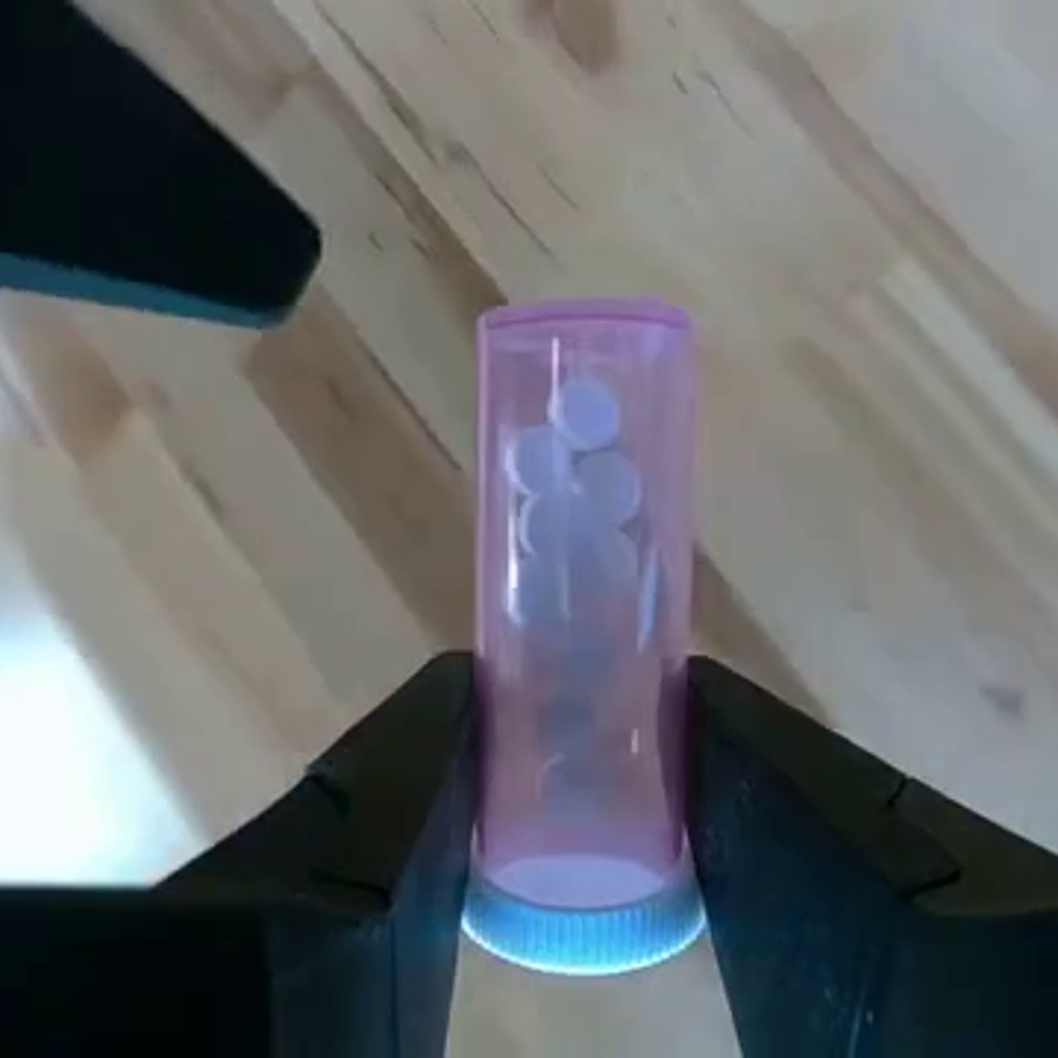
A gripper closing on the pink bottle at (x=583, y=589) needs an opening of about 2.2 centimetres.
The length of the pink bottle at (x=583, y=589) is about 6.8 centimetres.
